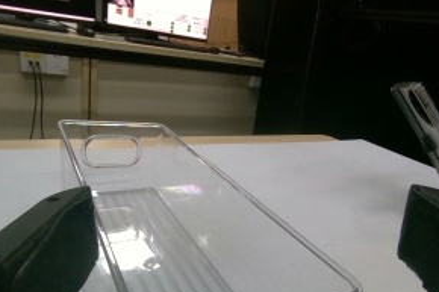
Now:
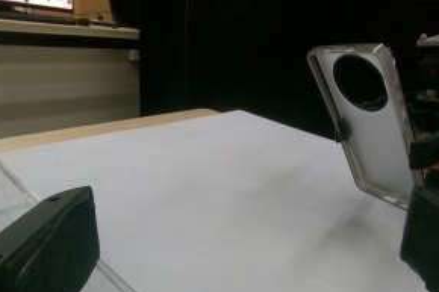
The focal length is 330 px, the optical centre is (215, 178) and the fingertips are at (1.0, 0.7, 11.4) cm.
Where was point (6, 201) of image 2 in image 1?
[179, 180]
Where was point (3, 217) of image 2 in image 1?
[173, 192]
